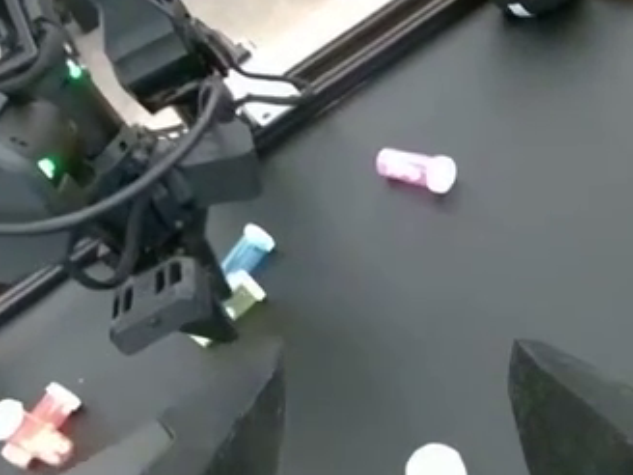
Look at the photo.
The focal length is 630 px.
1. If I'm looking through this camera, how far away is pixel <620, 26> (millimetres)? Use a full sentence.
Pixel <620, 26> has a depth from the camera of 517 millimetres.
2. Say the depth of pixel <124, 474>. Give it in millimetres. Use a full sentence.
Pixel <124, 474> has a depth from the camera of 60 millimetres.
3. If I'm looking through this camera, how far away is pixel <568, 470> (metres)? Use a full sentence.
Looking through the camera, pixel <568, 470> is about 0.082 metres away.
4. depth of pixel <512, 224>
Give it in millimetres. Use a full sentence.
Pixel <512, 224> has a depth from the camera of 432 millimetres.
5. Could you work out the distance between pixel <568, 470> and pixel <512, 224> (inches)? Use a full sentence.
The segment joining pixel <568, 470> and pixel <512, 224> has a length of 14.5 inches.
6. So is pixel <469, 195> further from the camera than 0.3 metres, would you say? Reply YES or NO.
YES.
